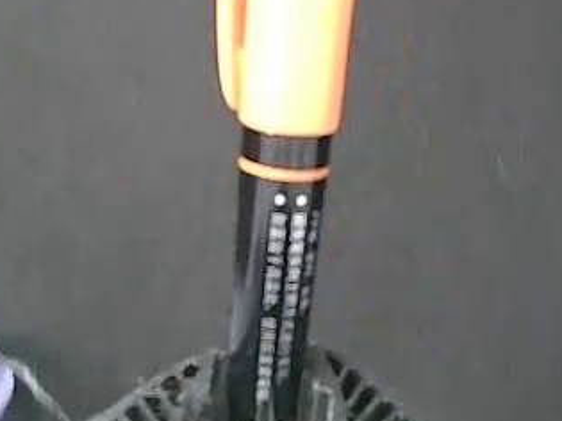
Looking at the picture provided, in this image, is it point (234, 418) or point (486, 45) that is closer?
point (234, 418)

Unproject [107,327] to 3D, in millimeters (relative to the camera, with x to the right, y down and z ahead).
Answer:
(-58, 40, 274)

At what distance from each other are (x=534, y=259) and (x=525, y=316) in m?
0.02

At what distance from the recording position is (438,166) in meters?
0.27

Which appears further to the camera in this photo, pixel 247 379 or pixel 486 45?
pixel 486 45

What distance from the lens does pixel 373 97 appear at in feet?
0.93

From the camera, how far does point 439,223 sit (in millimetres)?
262

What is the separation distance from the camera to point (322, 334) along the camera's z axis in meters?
0.26

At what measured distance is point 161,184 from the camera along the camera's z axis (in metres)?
0.29

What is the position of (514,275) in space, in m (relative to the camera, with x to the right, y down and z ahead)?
(0.073, 0.020, 0.251)

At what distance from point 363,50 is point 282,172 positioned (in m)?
0.19

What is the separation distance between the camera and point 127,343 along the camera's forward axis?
0.27 metres

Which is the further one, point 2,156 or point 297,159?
point 2,156

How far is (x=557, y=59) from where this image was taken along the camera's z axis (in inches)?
10.69

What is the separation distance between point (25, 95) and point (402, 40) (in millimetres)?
143

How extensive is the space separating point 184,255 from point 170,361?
36mm

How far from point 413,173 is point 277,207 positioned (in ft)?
0.55

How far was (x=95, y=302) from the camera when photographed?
0.28 metres

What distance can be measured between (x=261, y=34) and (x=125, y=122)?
0.21 meters

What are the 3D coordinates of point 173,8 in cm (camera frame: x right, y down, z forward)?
(-4.0, -7.6, 31.2)

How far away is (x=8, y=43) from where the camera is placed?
1.063 feet
